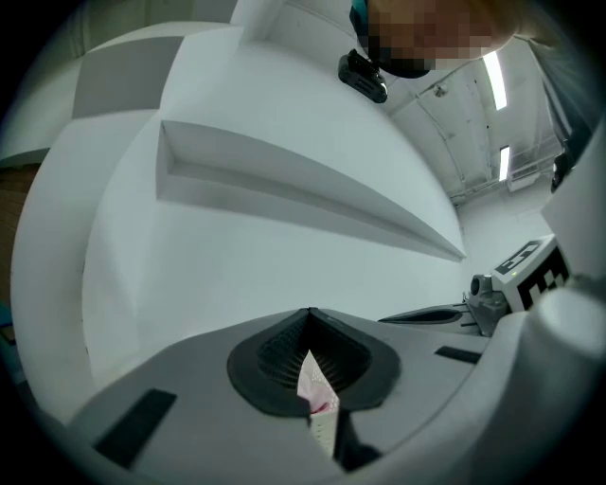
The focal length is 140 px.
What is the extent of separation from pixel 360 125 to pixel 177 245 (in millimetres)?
1093

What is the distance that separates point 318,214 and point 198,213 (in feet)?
1.46

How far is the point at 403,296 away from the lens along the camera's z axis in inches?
31.38

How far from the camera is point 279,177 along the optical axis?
0.52 m

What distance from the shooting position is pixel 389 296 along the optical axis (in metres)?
0.72

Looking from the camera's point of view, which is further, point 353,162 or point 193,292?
point 353,162

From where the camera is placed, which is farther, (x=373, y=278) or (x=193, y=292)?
(x=373, y=278)

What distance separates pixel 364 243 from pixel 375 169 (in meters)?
0.39

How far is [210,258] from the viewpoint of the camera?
0.38 meters

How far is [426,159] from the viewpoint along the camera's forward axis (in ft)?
5.90

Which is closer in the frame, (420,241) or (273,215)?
(273,215)

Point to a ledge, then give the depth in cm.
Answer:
[284, 181], 54.3 cm

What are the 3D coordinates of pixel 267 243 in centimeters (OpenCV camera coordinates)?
(-12.4, 0.7, 46.6)

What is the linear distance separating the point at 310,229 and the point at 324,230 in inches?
2.73

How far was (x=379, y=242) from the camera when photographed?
76.5cm

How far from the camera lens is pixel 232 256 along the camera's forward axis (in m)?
0.41

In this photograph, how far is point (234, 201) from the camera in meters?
0.44

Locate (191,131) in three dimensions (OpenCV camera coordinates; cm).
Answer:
(-32.5, -31.9, 28.5)
